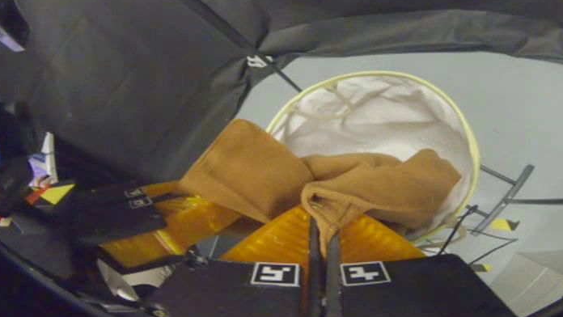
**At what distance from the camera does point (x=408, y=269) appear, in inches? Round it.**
That's 3 inches.

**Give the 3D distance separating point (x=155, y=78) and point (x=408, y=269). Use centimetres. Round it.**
approx 105 centimetres

